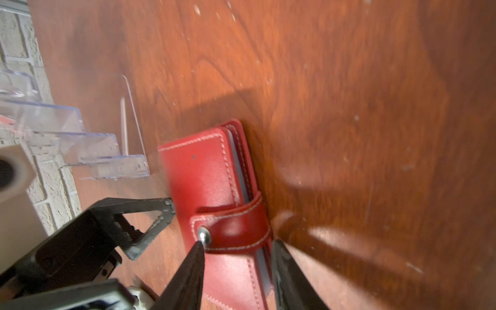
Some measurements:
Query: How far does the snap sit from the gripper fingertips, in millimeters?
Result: 19 mm
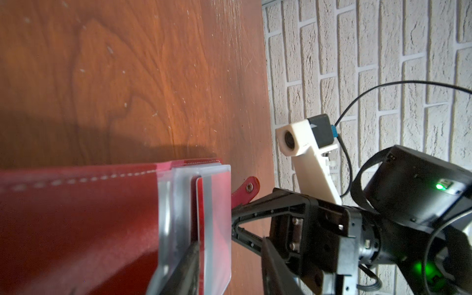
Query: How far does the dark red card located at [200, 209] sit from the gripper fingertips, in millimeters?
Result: 27 mm
